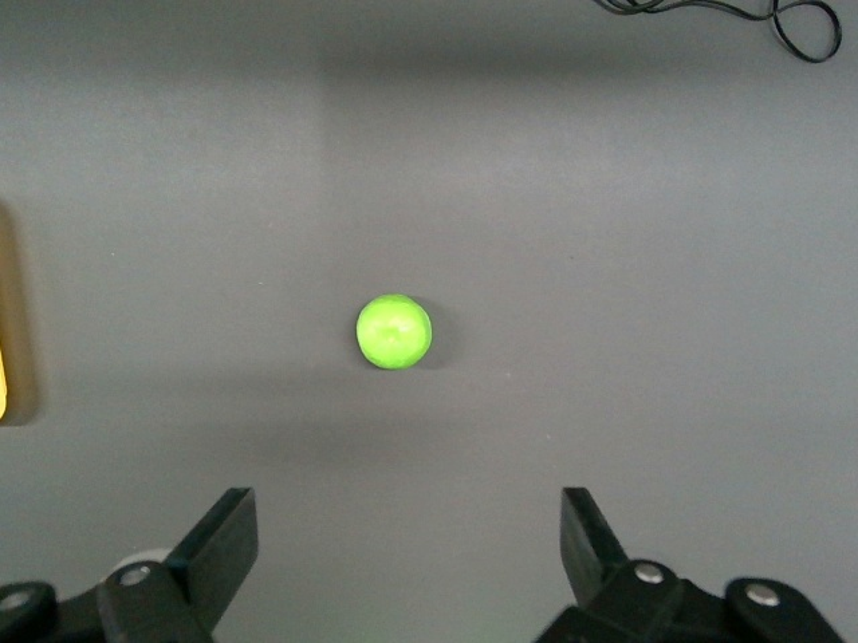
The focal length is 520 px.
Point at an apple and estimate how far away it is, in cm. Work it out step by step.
Pixel: (396, 331)
Opposite edges: (355, 331), (432, 331)
Size in the image = 432 - 355 = 77 px
Physical size ≈ 7.6 cm
Distance from the camera = focal length * physical size / size in the image = 520 * 7.6 / 77 = 51.3 cm
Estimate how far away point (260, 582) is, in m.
0.636
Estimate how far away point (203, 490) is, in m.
0.616
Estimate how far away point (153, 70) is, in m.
0.533
